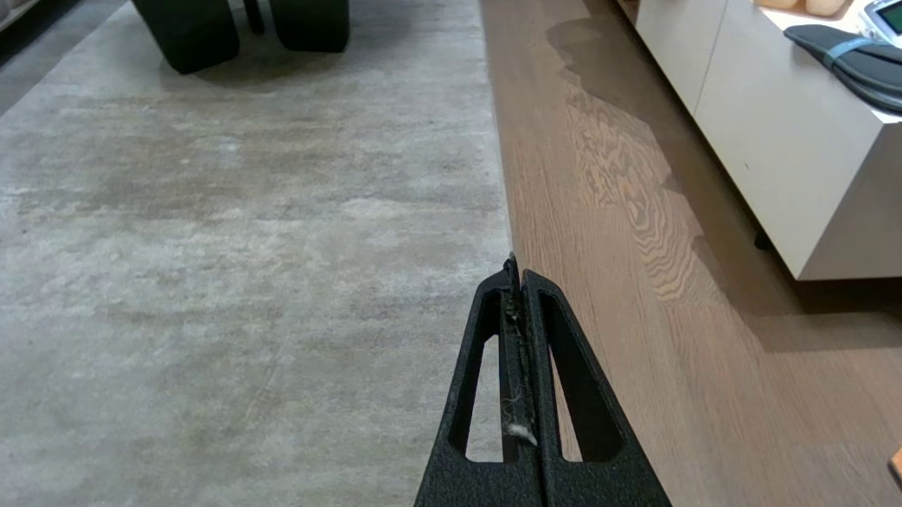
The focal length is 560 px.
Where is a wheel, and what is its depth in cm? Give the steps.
Pixel: (320, 28)
Edge pixels: (275, 25), (348, 25)
Size in pixels = 348 - 275 = 73 px
True size: about 24.5 cm
Depth = focal length * true size / size in pixels = 560 * 24.5 / 73 = 187.9 cm
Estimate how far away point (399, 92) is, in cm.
168.3
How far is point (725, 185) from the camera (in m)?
1.340
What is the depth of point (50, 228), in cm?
126.0
